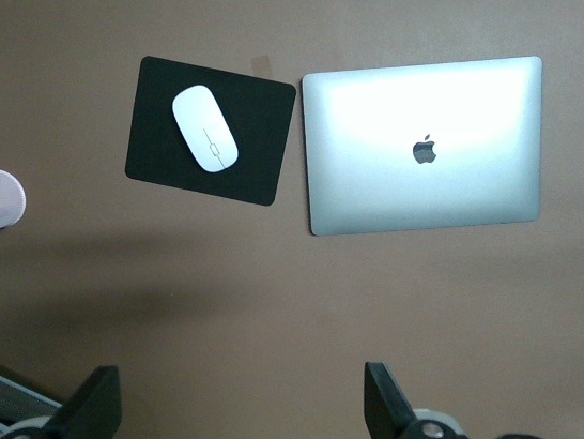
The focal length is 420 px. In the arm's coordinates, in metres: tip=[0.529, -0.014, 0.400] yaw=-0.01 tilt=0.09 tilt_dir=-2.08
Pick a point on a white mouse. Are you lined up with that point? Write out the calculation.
White mouse: pixel (201, 123)
Going straight down, the gripper lands at: (276, 212)
Error right in the picture ~ -0.092 m
Error up in the picture ~ 0.117 m
Picture right, in the arm's axes = (cos(yaw), sin(yaw)) = (cos(-0.01), sin(-0.01)) = (1.000, -0.010)
Picture up, in the arm's axes = (-sin(yaw), cos(yaw)) = (0.010, 1.000)
Move = error right * picture right + error up * picture up = -0.092 * (1.000, -0.010) + 0.117 * (0.010, 1.000) = (-0.091, 0.118) m
Goal = tip + move = (0.529, -0.014) + (-0.091, 0.118) = (0.438, 0.104) m
Length of the move = sqrt((-0.091)**2 + 0.118**2) = 0.149 m
Lined up (within 0.02 m)? 0.149 >= 0.02, so no
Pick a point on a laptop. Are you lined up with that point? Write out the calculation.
Laptop: pixel (415, 147)
Going straight down, the gripper lands at: (276, 212)
Error right in the picture ~ 0.181 m
Error up in the picture ~ 0.084 m
Picture right, in the arm's axes = (cos(yaw), sin(yaw)) = (cos(-0.01), sin(-0.01)) = (1.000, -0.010)
Picture up, in the arm's axes = (-sin(yaw), cos(yaw)) = (0.010, 1.000)
Move = error right * picture right + error up * picture up = 0.181 * (1.000, -0.010) + 0.084 * (0.010, 1.000) = (0.182, 0.082) m
Goal = tip + move = (0.529, -0.014) + (0.182, 0.082) = (0.711, 0.068) m
Length of the move = sqrt(0.182**2 + 0.082**2) = 0.200 m
Lined up (within 0.02 m)? 0.200 >= 0.02, so no
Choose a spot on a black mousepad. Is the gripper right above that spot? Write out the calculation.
Black mousepad: pixel (257, 105)
Going straight down, the gripper lands at: (276, 212)
Error right in the picture ~ -0.023 m
Error up in the picture ~ 0.141 m
Picture right, in the arm's axes = (cos(yaw), sin(yaw)) = (cos(-0.01), sin(-0.01)) = (1.000, -0.010)
Picture up, in the arm's axes = (-sin(yaw), cos(yaw)) = (0.010, 1.000)
Move = error right * picture right + error up * picture up = -0.023 * (1.000, -0.010) + 0.141 * (0.010, 1.000) = (-0.022, 0.141) m
Goal = tip + move = (0.529, -0.014) + (-0.022, 0.141) = (0.507, 0.127) m
Length of the move = sqrt((-0.022)**2 + 0.141**2) = 0.143 m
Lined up (within 0.02 m)? 0.143 >= 0.02, so no
